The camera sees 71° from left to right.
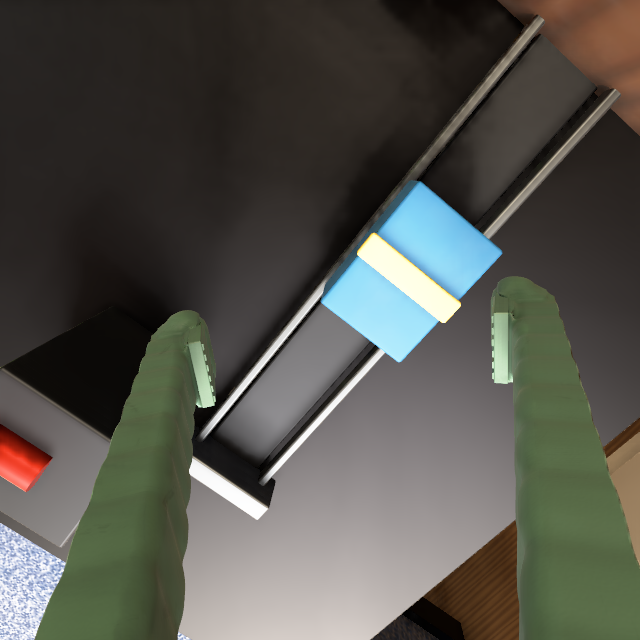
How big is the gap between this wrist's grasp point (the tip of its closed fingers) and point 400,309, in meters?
0.052

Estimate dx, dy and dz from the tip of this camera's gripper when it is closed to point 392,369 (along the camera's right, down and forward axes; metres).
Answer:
(0.043, 0.033, 0.122)

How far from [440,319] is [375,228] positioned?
67 mm

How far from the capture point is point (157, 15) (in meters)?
0.291

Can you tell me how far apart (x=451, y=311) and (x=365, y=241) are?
6.5cm

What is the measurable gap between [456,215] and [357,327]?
0.282ft

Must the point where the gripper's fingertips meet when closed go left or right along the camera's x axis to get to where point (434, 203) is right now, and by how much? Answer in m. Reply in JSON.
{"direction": "right", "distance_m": 0.050}

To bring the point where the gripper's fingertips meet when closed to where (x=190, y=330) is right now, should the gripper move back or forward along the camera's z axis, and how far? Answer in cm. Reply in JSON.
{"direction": "back", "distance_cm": 2.0}

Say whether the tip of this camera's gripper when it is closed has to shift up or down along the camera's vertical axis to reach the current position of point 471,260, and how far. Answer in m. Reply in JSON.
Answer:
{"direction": "up", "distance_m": 0.040}

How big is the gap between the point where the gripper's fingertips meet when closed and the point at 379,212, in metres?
0.104

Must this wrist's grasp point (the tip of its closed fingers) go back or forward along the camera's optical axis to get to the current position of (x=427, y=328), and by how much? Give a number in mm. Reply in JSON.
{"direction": "forward", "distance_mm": 40}

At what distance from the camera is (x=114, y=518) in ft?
0.315

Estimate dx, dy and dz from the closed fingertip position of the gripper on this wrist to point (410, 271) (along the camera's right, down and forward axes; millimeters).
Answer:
(38, -34, 26)

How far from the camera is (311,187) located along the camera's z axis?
31.7cm

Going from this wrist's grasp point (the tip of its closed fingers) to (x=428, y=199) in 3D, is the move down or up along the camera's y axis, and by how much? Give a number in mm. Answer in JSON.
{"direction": "up", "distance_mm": 73}

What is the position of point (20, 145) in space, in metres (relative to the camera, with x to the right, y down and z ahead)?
(-0.215, -0.125, 0.323)

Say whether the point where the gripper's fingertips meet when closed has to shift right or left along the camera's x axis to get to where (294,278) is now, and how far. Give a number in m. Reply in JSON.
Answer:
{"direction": "left", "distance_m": 0.033}

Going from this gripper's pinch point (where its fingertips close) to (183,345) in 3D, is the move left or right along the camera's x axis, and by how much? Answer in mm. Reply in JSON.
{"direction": "left", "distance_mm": 76}

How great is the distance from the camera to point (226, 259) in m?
0.338

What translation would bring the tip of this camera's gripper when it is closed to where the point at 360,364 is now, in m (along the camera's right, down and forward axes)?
(0.016, 0.028, 0.106)
